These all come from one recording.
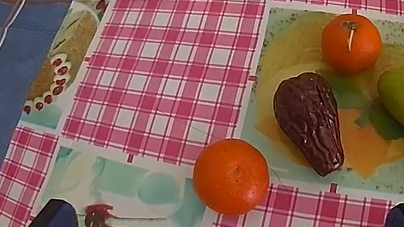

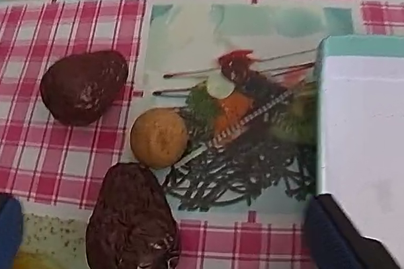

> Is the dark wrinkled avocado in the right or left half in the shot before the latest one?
right
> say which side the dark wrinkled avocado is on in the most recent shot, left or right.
left
